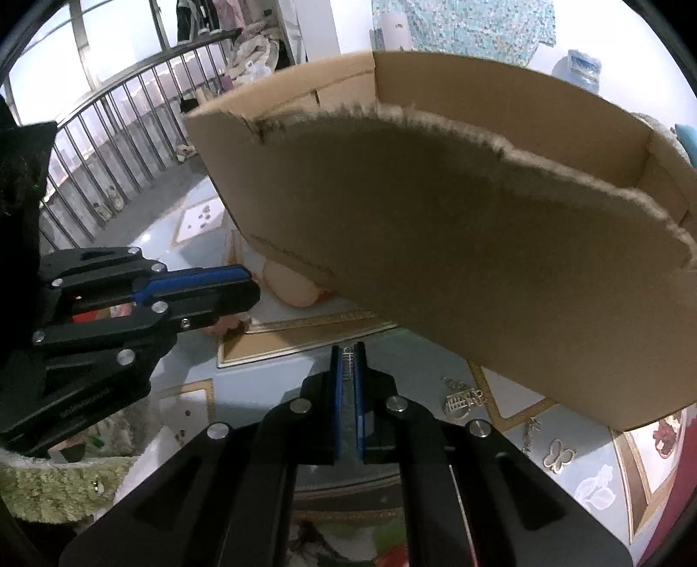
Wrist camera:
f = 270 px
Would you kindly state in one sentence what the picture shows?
The picture shows a gripper positioned near an open cardboard box and small metal charms on a decorated table surface.
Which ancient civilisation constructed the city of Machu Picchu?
The Inca civilisation constructed Machu Picchu.
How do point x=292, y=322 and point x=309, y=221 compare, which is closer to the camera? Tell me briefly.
Between point x=292, y=322 and point x=309, y=221, the one that comes first in depth is point x=309, y=221.
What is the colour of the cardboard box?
Brown
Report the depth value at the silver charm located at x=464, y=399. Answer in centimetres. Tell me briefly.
In camera coordinates, the silver charm located at x=464, y=399 has a depth of 11.1cm.
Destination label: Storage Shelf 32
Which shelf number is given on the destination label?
Shelf 32
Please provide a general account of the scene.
A black gripper with blue accents reaches over a table covered with a patterned cloth, on which several small metal trinkets rest. An open cardboard box stands above the gripper's jaws. A metal railing and a white wall with a floral fabric are visible in the background.
